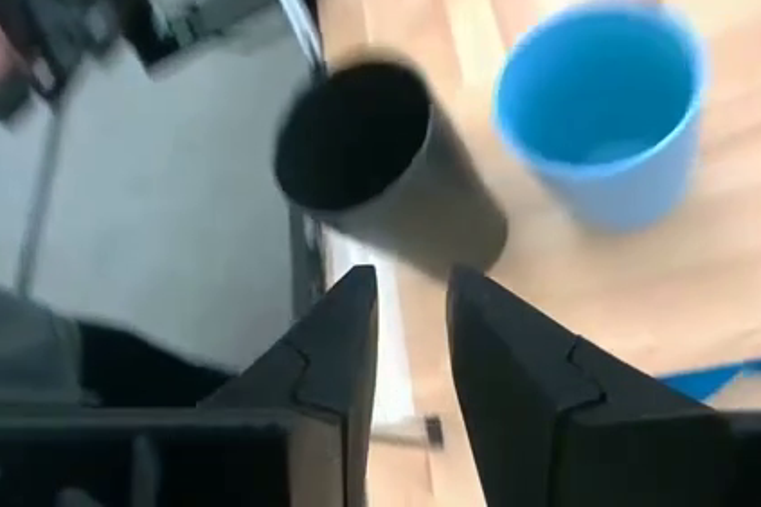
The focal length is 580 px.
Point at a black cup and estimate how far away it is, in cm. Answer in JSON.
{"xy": [371, 162], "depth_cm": 29.4}
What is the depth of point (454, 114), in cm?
36.7
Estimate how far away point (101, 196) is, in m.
2.038
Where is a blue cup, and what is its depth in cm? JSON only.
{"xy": [603, 76], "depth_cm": 27.0}
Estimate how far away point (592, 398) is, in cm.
6.1
